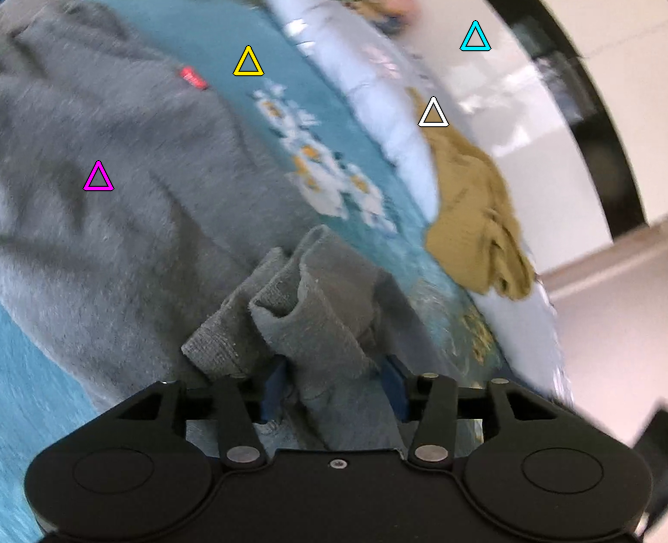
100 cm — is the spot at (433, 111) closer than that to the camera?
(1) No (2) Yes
(2) Yes
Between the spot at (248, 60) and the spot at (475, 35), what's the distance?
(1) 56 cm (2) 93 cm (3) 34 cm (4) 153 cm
(4) 153 cm
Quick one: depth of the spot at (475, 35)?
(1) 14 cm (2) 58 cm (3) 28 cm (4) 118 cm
(4) 118 cm
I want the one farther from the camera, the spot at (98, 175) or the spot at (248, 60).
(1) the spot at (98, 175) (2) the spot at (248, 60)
(2) the spot at (248, 60)
